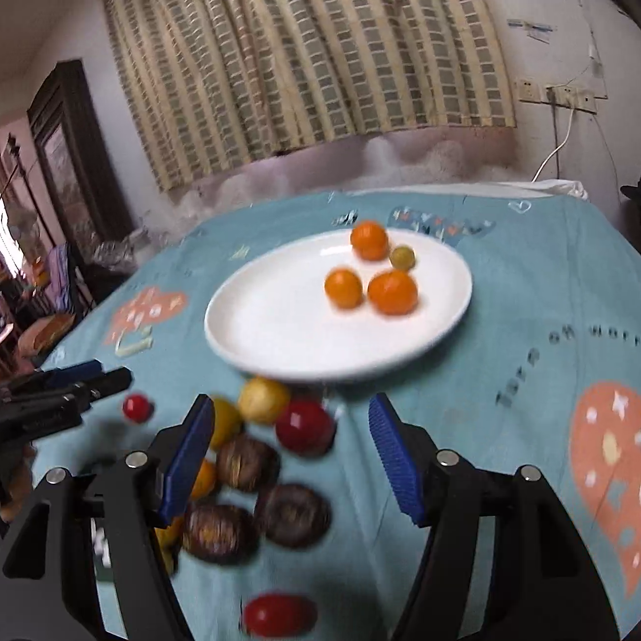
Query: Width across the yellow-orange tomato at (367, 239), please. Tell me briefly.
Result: Best guess: 0.044 metres.
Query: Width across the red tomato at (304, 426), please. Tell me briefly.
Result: Best guess: 0.037 metres.
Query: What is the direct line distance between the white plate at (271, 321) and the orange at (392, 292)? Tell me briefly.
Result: Just about 0.127 metres.
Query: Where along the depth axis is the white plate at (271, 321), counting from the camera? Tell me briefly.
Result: About 0.314 metres.
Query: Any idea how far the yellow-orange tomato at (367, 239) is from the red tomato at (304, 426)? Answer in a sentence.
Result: It's about 0.232 metres.
